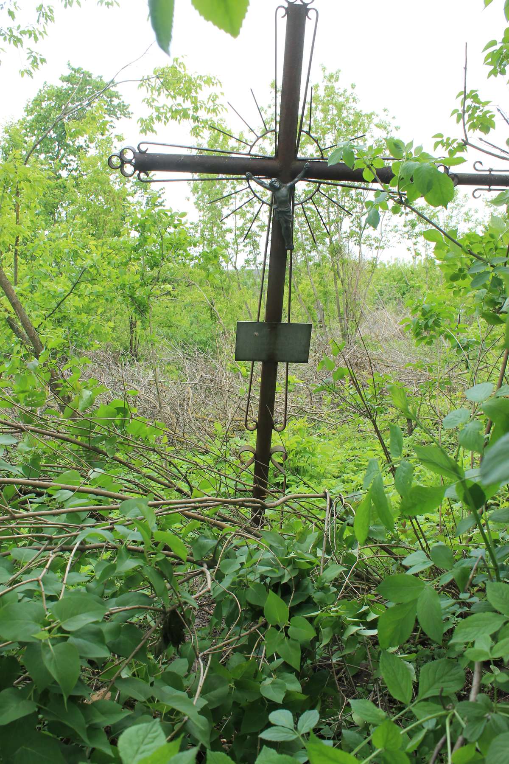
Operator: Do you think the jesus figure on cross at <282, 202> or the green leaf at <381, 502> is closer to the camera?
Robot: The green leaf
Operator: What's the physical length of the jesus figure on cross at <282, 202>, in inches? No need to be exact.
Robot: Roughly 10 inches
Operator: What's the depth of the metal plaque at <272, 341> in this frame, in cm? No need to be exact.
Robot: Roughly 217 centimetres
